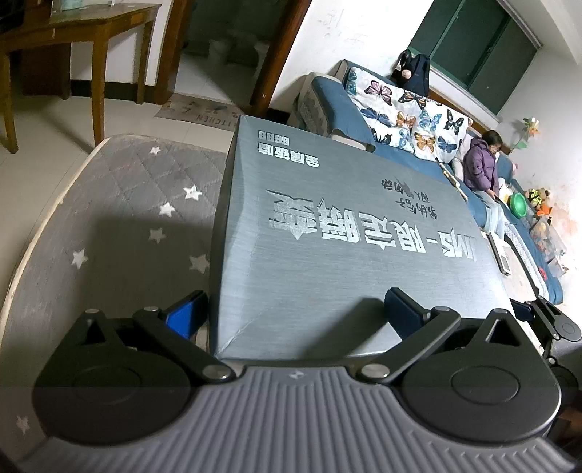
Question: Estimate how far pixel <171, 127> lies from pixel <373, 98> in the physical scene. No need to be exact.
Answer: 4 feet.

Question: Between pixel <216, 82> and pixel <385, 128>, what's the distance? No need to be exact.
Answer: 5 feet.

Question: Which one's nearer, pixel <301, 432> or pixel <171, 127>?
Answer: Pixel <301, 432>.

Question: Need depth of pixel <385, 128> from the camera. No need to be exact.
Answer: 5 feet.

Question: How far is pixel <373, 98> from where the picture was taken? No need to be exact.
Answer: 5 feet.

Question: How far into the scene is pixel <216, 82>, counting from the camera? No need to be exact.
Answer: 6 feet.

Question: Depth check: is pixel <443, 423> in front of pixel <153, 247> from the camera's point of view? Answer yes or no.
Answer: Yes.

